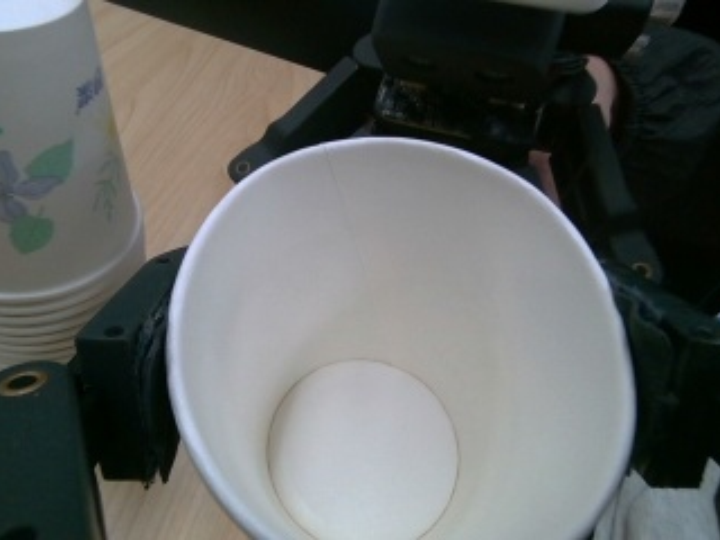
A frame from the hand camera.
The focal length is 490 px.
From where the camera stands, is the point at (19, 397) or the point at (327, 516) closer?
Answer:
point at (19, 397)
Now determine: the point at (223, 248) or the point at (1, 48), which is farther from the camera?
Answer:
point at (1, 48)
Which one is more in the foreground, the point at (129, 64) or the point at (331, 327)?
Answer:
point at (331, 327)
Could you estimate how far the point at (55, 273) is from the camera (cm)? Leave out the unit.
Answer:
14.7
